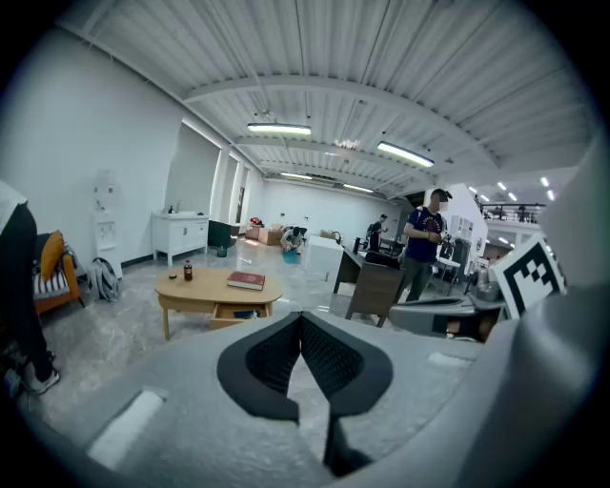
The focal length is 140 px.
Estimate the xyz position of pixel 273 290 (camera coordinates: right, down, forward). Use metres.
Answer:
(-0.231, 0.382, 1.100)

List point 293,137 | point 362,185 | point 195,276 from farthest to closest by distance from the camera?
1. point 362,185
2. point 293,137
3. point 195,276

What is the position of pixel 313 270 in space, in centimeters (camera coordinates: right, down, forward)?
(22.2, 57.3, 290.4)

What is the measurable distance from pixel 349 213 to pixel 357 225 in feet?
1.913

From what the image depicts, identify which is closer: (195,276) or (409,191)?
(195,276)

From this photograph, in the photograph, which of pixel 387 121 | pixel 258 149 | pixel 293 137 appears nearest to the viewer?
pixel 387 121

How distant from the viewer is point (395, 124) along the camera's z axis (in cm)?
181.1

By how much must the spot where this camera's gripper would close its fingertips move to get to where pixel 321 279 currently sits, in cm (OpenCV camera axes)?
(35.7, 65.2, 253.2)

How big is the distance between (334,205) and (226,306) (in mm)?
5049

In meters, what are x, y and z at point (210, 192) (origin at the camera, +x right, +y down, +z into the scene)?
(-2.401, -1.315, 3.281)

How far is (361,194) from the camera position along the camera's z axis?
5.067 metres

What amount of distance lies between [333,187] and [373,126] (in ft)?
10.096

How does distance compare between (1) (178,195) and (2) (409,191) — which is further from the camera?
(2) (409,191)

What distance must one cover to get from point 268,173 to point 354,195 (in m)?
3.424

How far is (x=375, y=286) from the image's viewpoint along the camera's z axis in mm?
1313

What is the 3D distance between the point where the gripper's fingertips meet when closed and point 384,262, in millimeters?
1471

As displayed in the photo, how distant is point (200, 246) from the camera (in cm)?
254.0

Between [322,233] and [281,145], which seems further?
[322,233]

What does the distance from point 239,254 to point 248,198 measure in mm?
2876

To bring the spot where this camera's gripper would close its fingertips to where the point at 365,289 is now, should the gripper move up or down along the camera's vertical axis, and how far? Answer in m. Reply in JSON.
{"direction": "down", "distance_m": 0.415}

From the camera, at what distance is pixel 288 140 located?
315.4cm

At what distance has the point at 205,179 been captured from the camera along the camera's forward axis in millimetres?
2976

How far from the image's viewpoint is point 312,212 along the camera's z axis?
5.354 m

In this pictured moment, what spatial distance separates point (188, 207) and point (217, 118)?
6.797ft

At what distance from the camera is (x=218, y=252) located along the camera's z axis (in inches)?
105.80

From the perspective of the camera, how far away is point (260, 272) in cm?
247.0

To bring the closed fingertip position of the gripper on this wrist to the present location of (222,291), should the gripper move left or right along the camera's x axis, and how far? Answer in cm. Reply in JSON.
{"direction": "left", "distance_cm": 57.8}
